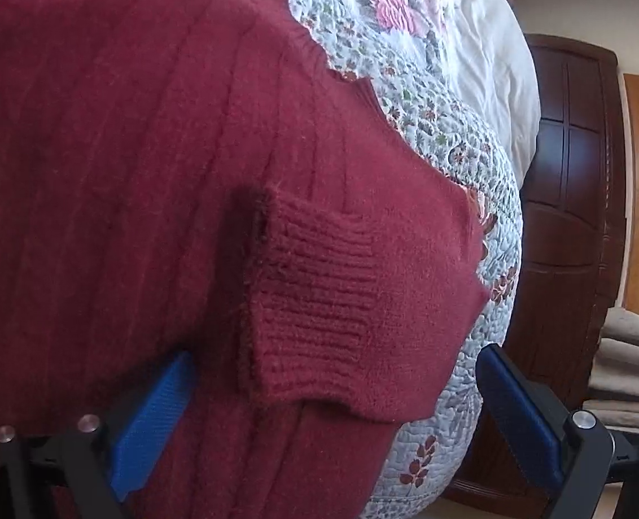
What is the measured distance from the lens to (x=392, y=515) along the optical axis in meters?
0.458

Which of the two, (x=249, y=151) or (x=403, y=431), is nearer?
(x=249, y=151)

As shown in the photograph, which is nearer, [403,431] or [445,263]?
[445,263]

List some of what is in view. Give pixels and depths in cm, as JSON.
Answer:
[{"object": "sweater", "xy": [82, 181], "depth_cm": 7.8}]

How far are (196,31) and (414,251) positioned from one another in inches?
6.57

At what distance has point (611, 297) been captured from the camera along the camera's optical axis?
780 mm

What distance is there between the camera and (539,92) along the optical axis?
98.5 centimetres

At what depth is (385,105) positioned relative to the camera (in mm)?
300

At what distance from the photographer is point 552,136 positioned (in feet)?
3.111

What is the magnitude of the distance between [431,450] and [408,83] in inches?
20.79

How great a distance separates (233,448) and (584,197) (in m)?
1.202

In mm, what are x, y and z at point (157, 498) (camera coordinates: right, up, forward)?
(-64, -92, 99)

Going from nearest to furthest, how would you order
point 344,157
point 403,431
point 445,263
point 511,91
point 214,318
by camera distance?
point 214,318
point 344,157
point 445,263
point 403,431
point 511,91

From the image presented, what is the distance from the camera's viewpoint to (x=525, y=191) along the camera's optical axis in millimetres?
972

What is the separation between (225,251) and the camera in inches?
4.35

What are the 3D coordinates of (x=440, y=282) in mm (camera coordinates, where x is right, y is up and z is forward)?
(85, -16, 234)

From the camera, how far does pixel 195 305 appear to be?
105mm

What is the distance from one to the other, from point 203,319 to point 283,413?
0.060 meters
